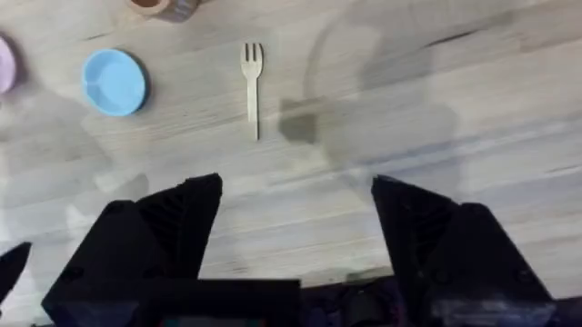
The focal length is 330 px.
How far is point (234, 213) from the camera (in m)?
0.440
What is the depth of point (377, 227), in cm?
42.2
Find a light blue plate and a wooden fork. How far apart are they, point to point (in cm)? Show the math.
Light blue plate: pixel (114, 83), depth ≈ 40.5 cm
Wooden fork: pixel (252, 86), depth ≈ 38.8 cm
Gap in the image plane ≈ 17.1 cm
Depth gap = 40.5 - 38.8 = 1.7 cm
Total distance = √(gap in the image plane² + depth gap²) = √(17.1² + 1.7²) = 17.2 cm
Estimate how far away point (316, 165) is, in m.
0.408
